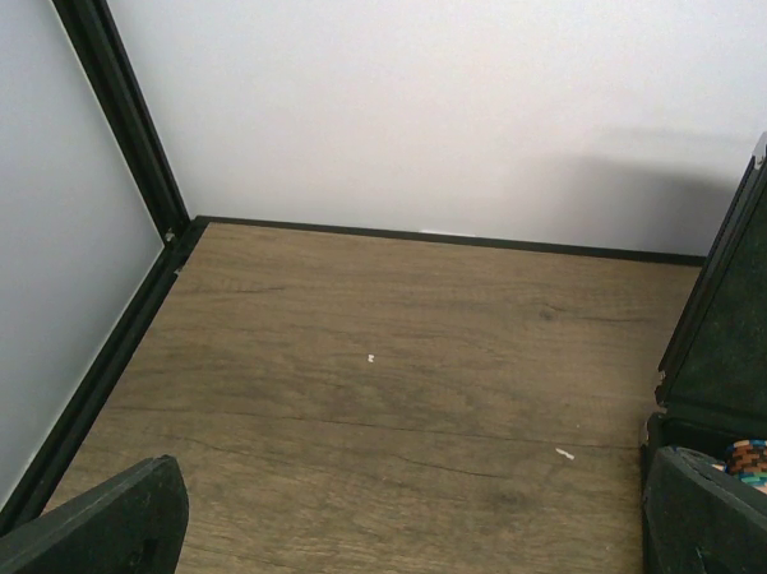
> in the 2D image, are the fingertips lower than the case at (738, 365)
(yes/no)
Yes
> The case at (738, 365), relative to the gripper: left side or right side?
Right
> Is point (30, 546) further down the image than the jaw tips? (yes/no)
Yes
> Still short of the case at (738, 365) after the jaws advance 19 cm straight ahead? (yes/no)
Yes
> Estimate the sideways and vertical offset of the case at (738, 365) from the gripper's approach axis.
23.6 cm to the right, 12.1 cm down
